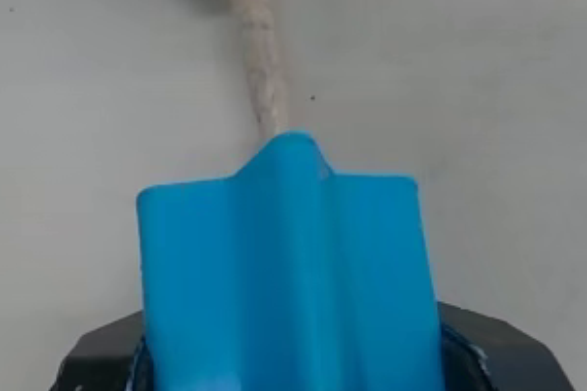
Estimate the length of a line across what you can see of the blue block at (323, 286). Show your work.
True size ≈ 3.1 cm
Edge pixels: (144, 308), (428, 274)
Apparent size = √((428 − 144)² + (308 − 274)²) = 286 px
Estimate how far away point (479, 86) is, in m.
0.120
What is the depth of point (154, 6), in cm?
13.0
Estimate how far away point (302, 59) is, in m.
0.122
